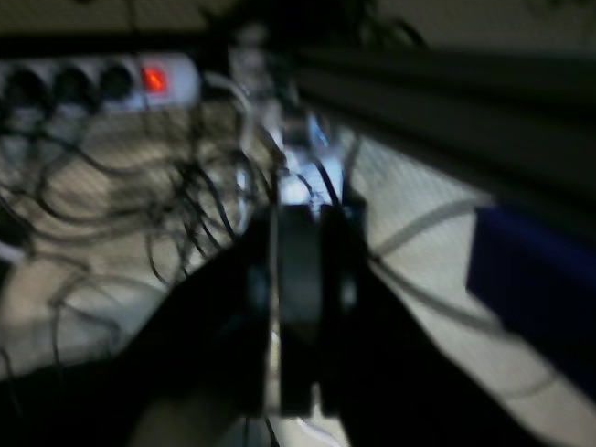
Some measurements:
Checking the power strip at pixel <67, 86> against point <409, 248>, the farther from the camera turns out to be point <409, 248>.
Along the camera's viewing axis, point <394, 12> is 24 inches out.
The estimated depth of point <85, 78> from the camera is 21 inches.
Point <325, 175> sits 26 inches from the camera.
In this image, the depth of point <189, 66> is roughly 22 inches.
